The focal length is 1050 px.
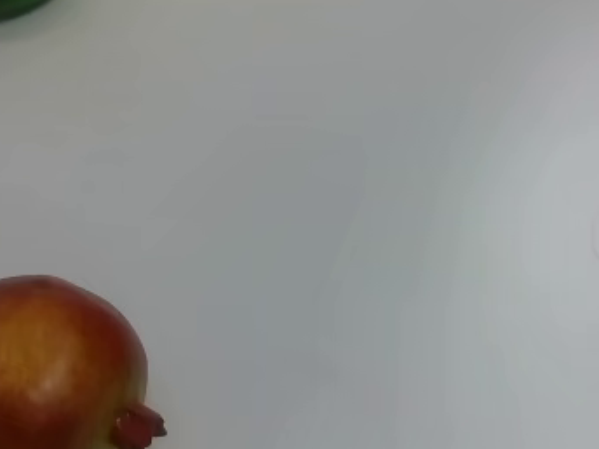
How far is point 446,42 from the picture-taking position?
54.1 cm

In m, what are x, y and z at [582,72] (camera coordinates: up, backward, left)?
(0.075, -0.517, -0.140)

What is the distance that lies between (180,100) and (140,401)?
198 millimetres

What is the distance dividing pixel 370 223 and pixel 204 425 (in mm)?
120

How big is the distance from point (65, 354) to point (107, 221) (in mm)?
134

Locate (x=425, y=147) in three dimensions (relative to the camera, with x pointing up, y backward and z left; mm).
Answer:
(36, -491, -59)

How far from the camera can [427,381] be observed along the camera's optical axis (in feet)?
1.316

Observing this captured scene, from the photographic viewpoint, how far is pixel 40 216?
47.8 cm

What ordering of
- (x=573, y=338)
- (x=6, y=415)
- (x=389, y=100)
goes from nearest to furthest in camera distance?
(x=6, y=415)
(x=573, y=338)
(x=389, y=100)

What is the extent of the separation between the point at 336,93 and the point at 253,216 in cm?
9.0

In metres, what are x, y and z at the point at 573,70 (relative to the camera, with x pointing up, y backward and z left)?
(0.076, -0.519, -0.136)

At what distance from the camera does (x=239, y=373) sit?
0.411 metres

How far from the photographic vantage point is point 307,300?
1.422 feet

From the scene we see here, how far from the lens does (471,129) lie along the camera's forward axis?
0.496 metres

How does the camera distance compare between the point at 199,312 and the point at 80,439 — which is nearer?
the point at 80,439

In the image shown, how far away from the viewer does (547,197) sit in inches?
18.21

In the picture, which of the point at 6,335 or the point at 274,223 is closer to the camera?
the point at 6,335

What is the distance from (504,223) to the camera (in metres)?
0.454

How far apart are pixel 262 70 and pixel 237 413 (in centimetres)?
20.4

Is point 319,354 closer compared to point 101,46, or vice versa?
point 319,354

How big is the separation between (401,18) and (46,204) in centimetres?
20.9

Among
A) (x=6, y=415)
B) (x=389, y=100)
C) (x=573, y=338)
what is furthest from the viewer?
(x=389, y=100)

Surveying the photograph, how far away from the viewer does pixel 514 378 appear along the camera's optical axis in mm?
398
